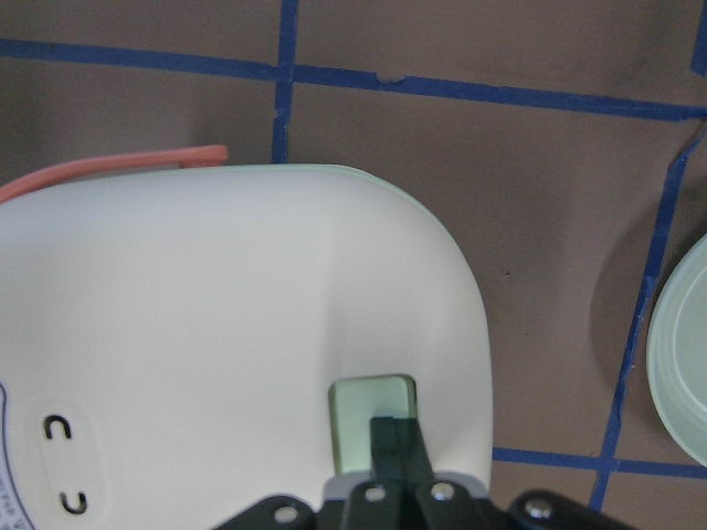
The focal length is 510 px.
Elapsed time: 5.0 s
- Estimate depth: the pale green button at 356,411. No need to be exact.
- 15cm.
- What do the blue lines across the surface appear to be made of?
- They look like strips of blue adhesive tape, probably masking tape.
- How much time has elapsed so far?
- 5.0 seconds have elapsed.
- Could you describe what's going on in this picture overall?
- A large, glossy white object with rounded corners fills much of the left side, and a dark gripper at the bottom is by a pale green piece on it. The brown surface underneath is marked into sections with blue tape. A pale round item is partly visible at the right edge, and a reddish-pink strip curves along the top of the white object.
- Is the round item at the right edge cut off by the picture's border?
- Yes, only part of it is in view.
